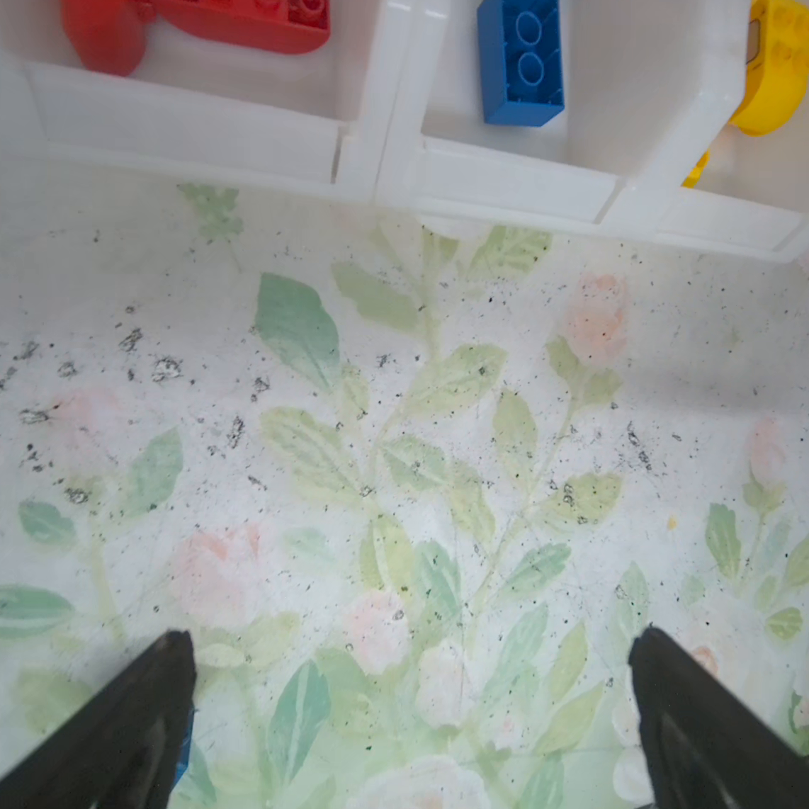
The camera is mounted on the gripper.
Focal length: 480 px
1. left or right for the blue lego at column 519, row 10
It's right for the blue lego at column 519, row 10.
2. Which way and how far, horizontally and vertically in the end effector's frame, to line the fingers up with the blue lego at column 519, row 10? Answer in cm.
You'd move 5.0 cm right and 13.4 cm up.
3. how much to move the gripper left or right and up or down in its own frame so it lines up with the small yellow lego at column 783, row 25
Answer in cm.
It's 18.8 cm right and 13.3 cm up.
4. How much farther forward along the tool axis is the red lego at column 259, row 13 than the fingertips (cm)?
I'd say 15.6 cm.
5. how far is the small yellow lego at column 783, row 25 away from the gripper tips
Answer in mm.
That's about 321 mm.
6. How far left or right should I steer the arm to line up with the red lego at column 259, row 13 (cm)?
For the red lego at column 259, row 13: 5.5 cm left.
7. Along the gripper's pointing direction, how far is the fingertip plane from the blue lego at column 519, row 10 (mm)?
202 mm from the fingertips.
